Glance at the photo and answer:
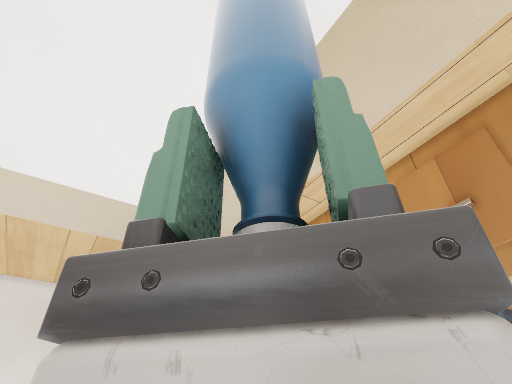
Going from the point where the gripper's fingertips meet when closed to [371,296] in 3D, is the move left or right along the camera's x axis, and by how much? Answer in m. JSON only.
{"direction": "right", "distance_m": 0.019}

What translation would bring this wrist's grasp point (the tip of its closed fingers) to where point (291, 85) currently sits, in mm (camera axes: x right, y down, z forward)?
(12, -17, -5)

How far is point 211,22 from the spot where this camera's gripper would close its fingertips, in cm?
22.3

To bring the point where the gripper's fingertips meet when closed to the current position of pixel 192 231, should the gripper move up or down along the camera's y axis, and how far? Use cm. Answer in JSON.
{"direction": "down", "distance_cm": 3.8}

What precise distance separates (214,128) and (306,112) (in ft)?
0.129

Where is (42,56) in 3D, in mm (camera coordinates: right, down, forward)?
(-222, -141, 324)

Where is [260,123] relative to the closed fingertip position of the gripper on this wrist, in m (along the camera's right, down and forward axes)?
(-0.001, 0.000, -0.011)

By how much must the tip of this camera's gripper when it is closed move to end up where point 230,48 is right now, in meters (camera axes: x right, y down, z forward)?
(-0.014, -0.038, 0.010)

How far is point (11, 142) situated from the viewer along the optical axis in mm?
421

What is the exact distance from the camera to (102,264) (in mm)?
75

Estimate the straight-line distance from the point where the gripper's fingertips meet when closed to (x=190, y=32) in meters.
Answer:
0.231

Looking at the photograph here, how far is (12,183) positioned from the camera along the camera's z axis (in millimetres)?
1219

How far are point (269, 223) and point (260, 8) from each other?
0.113m

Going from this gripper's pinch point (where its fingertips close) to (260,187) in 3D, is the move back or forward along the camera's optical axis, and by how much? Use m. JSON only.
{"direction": "back", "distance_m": 0.018}

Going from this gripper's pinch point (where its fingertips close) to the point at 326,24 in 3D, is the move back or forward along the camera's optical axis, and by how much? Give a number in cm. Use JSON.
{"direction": "forward", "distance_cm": 17.3}

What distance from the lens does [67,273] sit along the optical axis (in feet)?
0.249

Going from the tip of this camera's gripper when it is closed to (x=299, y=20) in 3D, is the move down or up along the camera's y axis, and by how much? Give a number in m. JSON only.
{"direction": "up", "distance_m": 0.061}

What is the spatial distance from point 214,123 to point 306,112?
0.128ft

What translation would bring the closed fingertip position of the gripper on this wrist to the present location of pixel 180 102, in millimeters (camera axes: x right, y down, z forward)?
(-93, -82, 244)

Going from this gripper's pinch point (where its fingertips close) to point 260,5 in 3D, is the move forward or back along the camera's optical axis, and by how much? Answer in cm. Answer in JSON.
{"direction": "forward", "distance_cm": 2.5}
